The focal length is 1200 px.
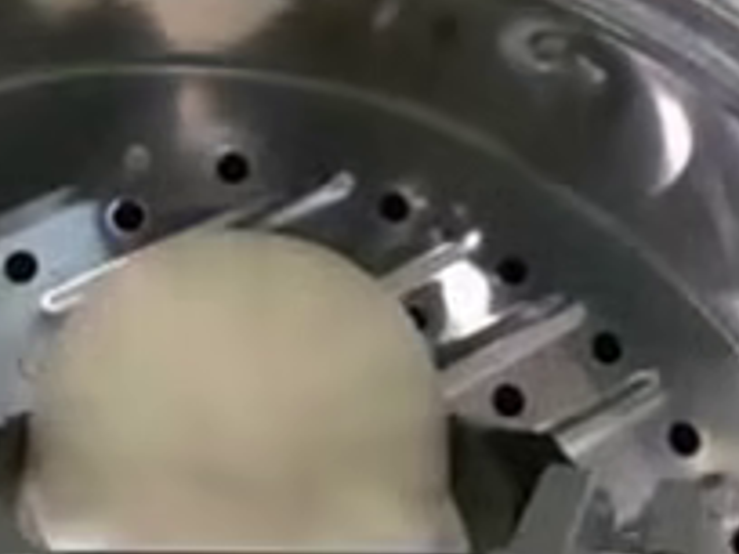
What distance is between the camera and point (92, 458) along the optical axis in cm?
22.6

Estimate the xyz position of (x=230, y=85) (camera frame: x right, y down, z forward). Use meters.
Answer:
(-0.030, -0.041, 0.252)

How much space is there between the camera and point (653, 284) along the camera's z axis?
0.26 metres

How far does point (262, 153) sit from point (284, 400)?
0.05 meters

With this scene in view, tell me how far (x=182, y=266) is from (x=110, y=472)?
4.2 cm

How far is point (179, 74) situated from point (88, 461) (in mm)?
83

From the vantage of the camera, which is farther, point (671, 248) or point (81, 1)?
point (671, 248)

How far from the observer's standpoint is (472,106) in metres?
0.25

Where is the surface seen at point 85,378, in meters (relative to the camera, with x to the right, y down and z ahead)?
(-0.055, 0.020, 0.228)

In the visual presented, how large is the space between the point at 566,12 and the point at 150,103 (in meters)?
0.09

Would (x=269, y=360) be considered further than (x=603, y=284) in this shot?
No

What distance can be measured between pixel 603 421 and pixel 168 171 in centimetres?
10.1

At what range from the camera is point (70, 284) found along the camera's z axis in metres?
0.24

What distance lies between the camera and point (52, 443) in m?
0.23

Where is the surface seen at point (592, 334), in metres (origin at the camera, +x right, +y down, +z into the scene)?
(0.044, 0.011, 0.255)

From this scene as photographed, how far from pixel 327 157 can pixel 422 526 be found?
7.6 centimetres

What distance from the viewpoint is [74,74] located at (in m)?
0.24

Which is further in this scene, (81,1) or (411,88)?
(411,88)

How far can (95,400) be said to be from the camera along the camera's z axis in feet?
0.75

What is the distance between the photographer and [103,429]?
0.23 meters

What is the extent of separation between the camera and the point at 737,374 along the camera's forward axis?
0.834ft
